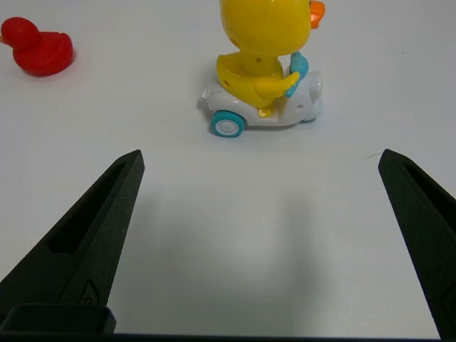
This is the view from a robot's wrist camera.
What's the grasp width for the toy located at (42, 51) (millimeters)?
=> 37
